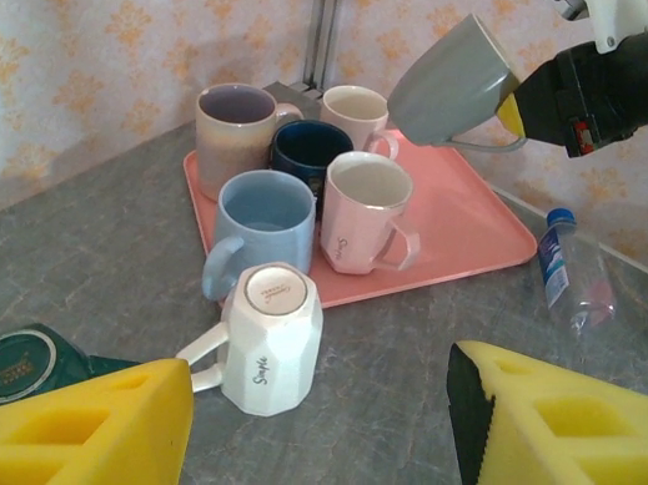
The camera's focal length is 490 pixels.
With y growing downward, would a filter keeping objects whose y is greater than the y of the light blue mug @ (264, 207) keep the white mug @ (266, 336)?
[A] no [B] yes
B
Which statement about distance from the camera is false: the white mug @ (266, 336) is nearer or the light blue mug @ (264, 207) is nearer?
[A] the white mug is nearer [B] the light blue mug is nearer
B
Which wording, farther from or closer to, turns 'the white mug @ (266, 336) is ___ the lens than the light blue mug @ (264, 207)' into an incorrect statement?
[A] farther from [B] closer to
A
Sliding the handle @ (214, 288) straight sideways out of the frame, which way is the longer trip, left or right?
[A] left [B] right
B
